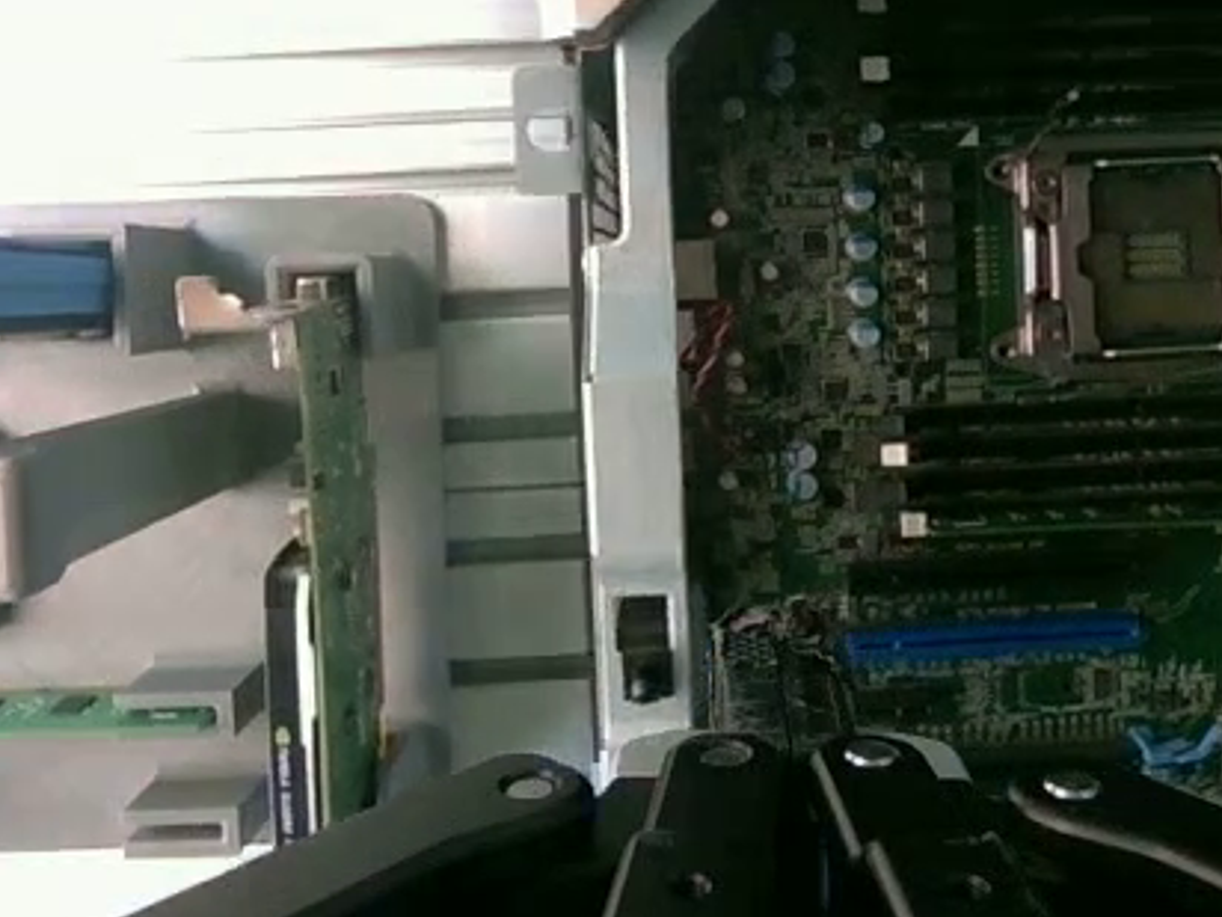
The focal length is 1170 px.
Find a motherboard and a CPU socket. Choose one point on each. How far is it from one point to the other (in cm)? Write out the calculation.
Motherboard: at (1134, 301), depth ≈ 36.0 cm
CPU socket: at (1155, 238), depth ≈ 36.0 cm
Offset in the image plane ≈ 2.0 cm
Depth offset = 36.0 - 36.0 = 0.0 cm
Straight-line distance = √(offset in the image plane² + depth offset²) = √(2.0² + 0.0²) = 2.0 cm
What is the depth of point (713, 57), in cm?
35.6
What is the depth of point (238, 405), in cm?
37.0
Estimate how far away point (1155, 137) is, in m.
0.360
